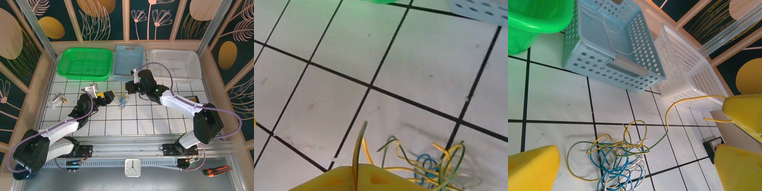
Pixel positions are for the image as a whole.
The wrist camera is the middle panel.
### How far off is pixel (327, 7) from whoever took this picture? Answer in a sentence.
It's 39.3 cm away.

### What's the depth to pixel (381, 157)? Answer in a sentence.
Its depth is about 29.5 cm.

### How far away does pixel (262, 6) sit from the point where this was shot? Answer in a sentence.
Its depth is about 46.0 cm.

